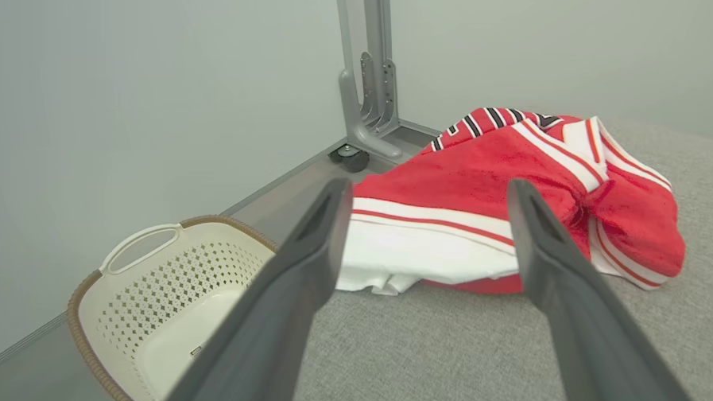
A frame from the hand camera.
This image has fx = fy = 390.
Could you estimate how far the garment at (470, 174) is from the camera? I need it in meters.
Approx. 0.241m.
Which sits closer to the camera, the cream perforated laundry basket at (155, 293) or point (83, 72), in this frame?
Point (83, 72).
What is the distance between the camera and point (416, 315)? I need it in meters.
Approx. 0.240m.
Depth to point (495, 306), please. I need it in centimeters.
Approx. 23.1cm.
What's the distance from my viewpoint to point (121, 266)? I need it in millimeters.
Approx. 645mm.
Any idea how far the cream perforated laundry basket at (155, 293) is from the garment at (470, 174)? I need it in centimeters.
Approx. 59.0cm.
